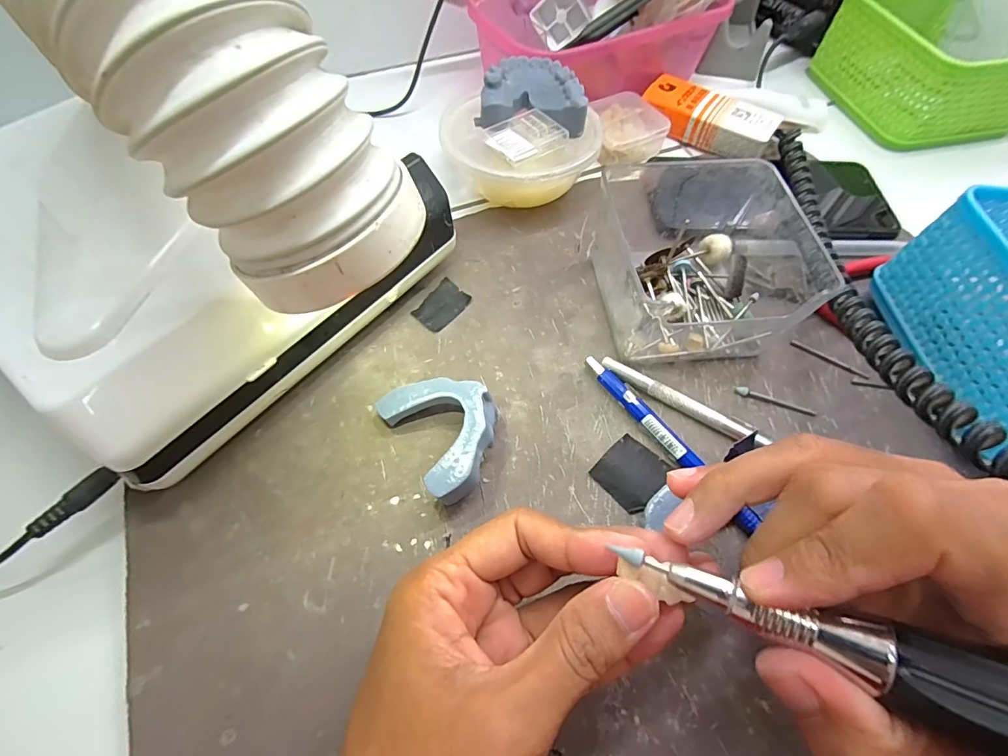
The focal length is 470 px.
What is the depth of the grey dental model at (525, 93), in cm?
29.7
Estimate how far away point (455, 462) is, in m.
0.212
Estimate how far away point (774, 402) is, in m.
0.247
